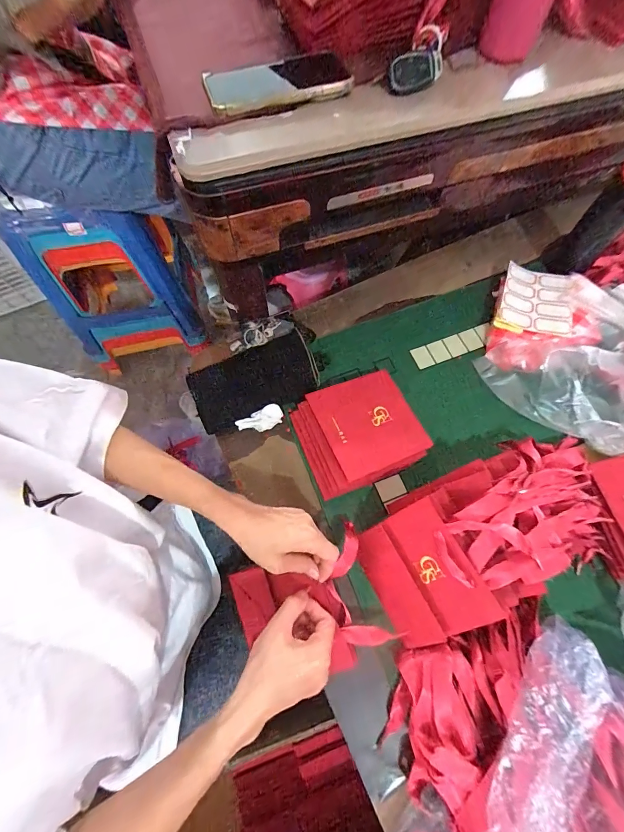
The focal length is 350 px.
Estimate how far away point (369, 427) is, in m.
0.49
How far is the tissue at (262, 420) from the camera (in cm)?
52.9
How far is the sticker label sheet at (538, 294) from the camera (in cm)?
57.6
